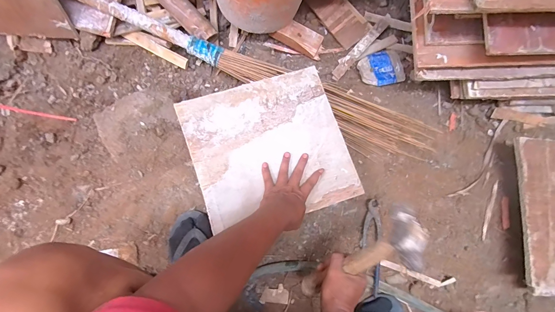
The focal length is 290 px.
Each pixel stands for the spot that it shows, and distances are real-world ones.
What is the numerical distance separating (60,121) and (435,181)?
0.971 m

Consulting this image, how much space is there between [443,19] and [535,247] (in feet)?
1.716

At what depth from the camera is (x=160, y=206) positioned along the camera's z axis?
0.708 meters

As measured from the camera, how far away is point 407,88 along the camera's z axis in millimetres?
769

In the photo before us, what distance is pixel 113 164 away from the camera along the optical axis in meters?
0.728

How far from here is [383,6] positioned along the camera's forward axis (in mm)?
801

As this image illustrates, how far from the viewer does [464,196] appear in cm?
70.4

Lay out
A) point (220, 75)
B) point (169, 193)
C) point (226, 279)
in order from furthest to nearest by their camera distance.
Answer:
point (220, 75) → point (169, 193) → point (226, 279)

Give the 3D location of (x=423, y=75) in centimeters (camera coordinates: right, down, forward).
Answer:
(33.1, -18.3, 64.7)

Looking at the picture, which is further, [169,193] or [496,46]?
[169,193]

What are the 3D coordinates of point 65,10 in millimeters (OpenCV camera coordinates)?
(-553, -381, 746)

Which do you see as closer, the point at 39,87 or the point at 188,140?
the point at 188,140

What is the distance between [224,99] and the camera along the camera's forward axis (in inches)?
24.59

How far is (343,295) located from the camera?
47.3 centimetres

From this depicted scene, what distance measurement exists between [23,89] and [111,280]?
793 mm

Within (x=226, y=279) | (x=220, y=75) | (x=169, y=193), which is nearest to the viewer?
(x=226, y=279)

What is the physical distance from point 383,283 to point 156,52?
0.848 m

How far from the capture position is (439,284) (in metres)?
0.685

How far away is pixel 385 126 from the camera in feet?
2.385

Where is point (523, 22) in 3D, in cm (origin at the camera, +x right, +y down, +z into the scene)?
(47.7, -26.0, 55.5)

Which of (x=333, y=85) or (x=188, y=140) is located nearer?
(x=188, y=140)

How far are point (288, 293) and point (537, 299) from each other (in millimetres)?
623

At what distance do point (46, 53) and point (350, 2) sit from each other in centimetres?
87.2
